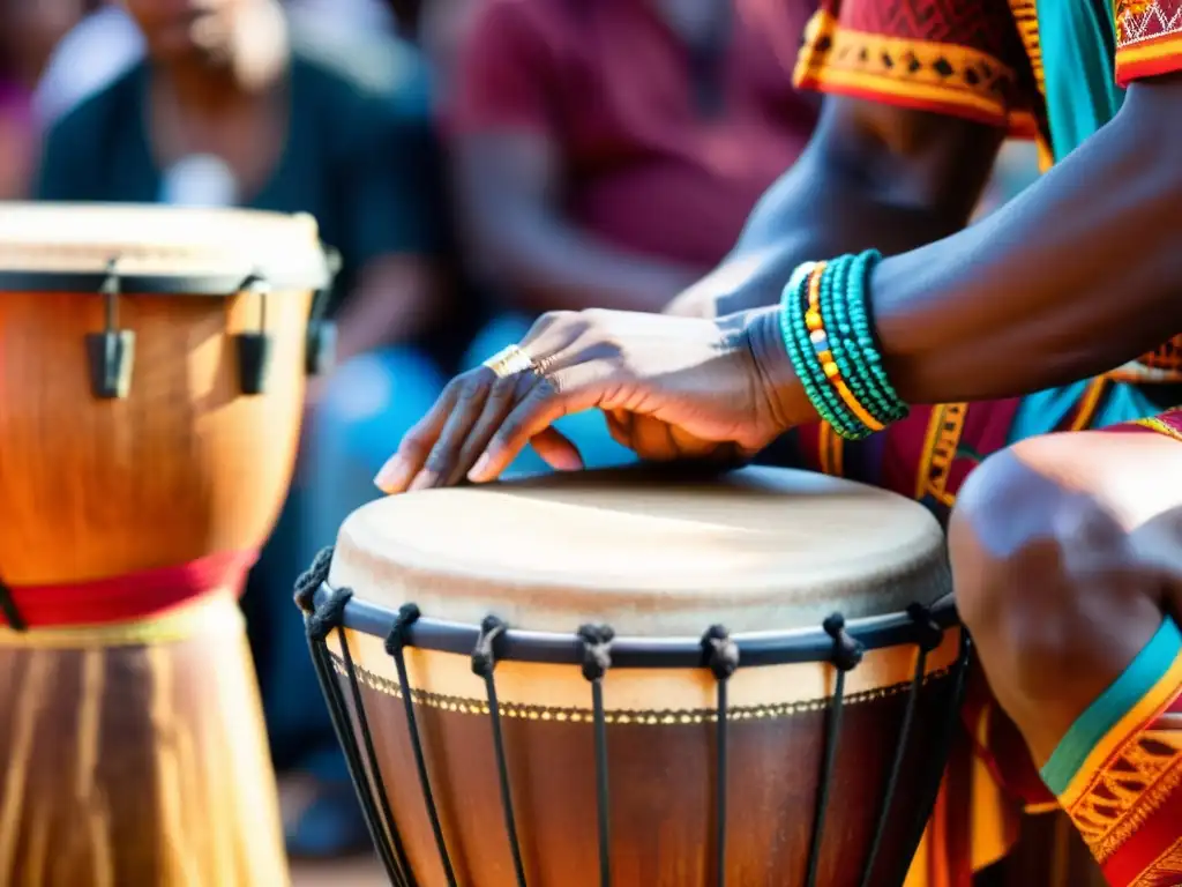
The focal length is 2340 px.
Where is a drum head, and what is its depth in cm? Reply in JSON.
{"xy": [646, 553], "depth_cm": 100.9}
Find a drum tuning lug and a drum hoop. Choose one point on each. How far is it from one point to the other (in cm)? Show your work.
Drum tuning lug: pixel (110, 345), depth: about 128.0 cm
Drum hoop: pixel (644, 648), depth: about 98.2 cm
Difference across the image: about 31.8 cm
Depth difference = 128.0 - 98.2 = 29.8 cm
Total distance = sqrt(difference across the image^2 + depth difference^2) = sqrt(31.8^2 + 29.8^2) = 43.6 cm
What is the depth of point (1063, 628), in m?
0.945
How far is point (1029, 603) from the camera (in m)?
0.951
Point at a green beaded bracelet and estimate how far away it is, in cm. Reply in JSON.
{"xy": [808, 353], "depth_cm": 109.0}
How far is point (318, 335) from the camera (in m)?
1.441
